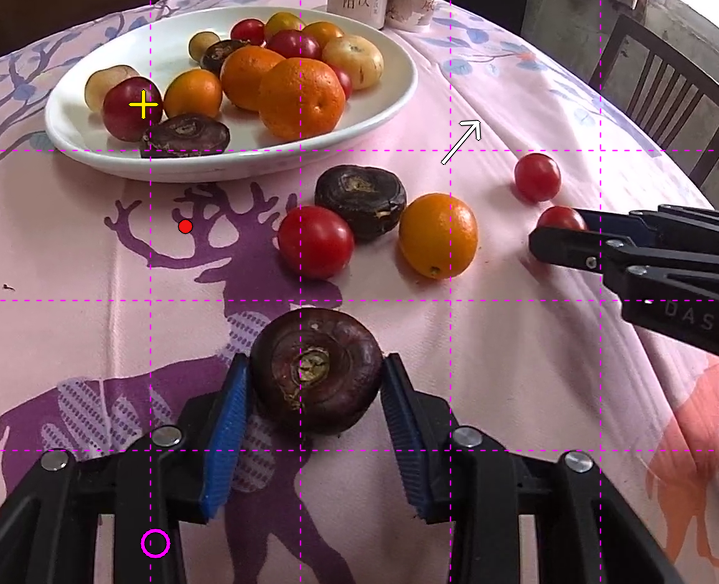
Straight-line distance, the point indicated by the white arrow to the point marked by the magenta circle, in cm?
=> Around 29.6 centimetres
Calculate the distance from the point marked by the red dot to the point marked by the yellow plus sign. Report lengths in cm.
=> Around 7.9 centimetres
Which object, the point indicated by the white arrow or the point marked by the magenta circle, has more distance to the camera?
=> The point indicated by the white arrow
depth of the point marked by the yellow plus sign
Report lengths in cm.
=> Around 16.6 centimetres
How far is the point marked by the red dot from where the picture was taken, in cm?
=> Around 16.6 centimetres
